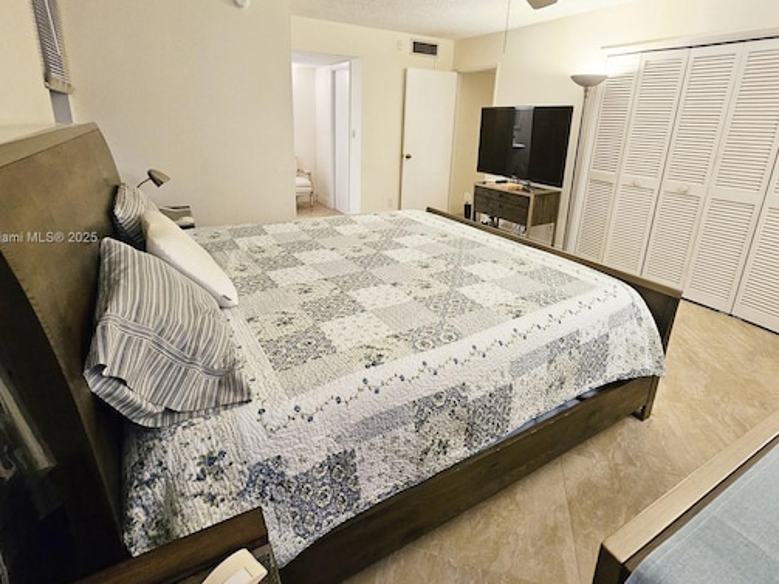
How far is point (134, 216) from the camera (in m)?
1.47
